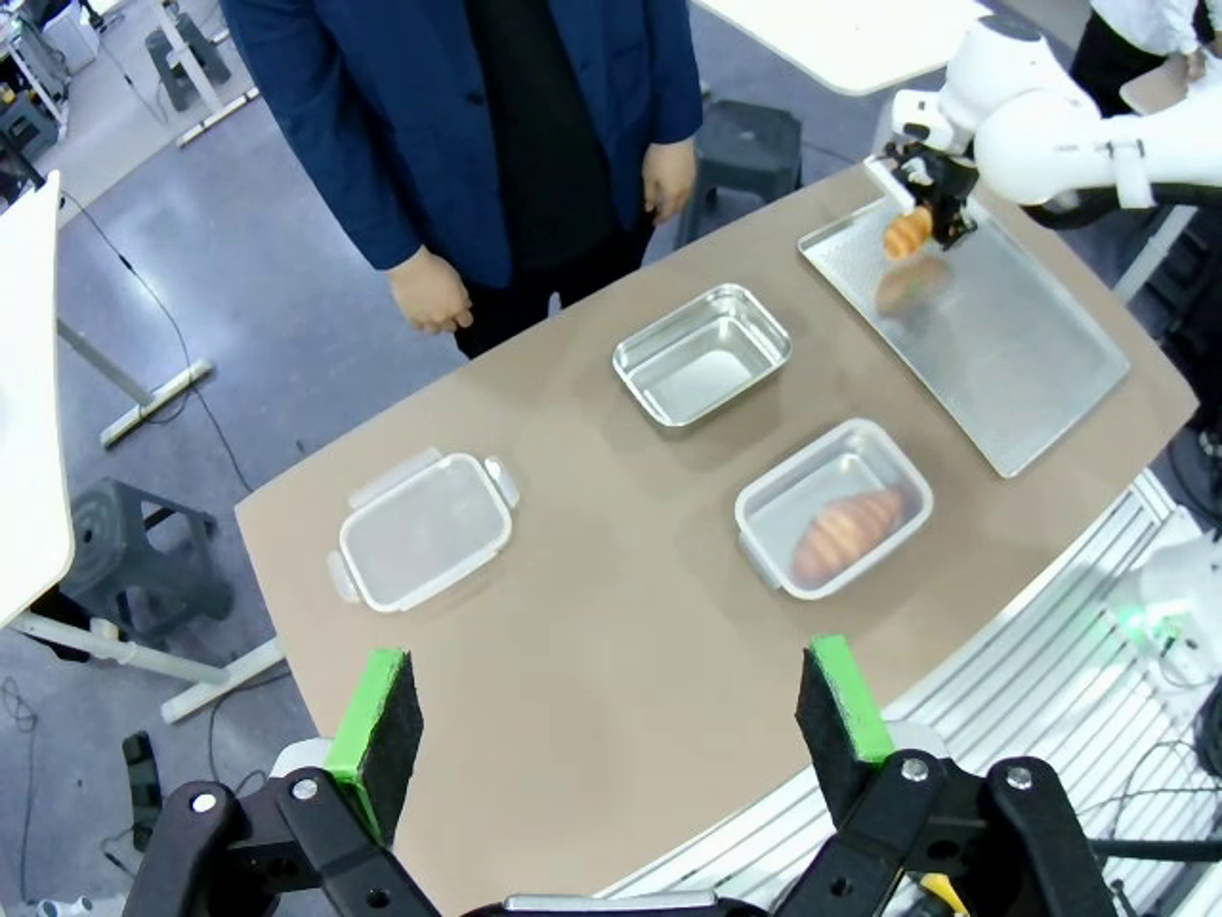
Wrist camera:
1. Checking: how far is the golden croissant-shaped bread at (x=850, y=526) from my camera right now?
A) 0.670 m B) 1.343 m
A) 0.670 m
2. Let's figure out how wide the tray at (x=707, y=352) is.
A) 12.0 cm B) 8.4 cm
A) 12.0 cm
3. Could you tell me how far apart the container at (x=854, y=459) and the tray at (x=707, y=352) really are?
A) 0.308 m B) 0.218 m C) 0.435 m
B) 0.218 m
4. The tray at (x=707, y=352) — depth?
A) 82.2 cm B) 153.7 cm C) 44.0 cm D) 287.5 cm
A) 82.2 cm
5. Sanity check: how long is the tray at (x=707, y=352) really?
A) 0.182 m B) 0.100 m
A) 0.182 m
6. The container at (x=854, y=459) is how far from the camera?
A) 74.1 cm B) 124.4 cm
A) 74.1 cm
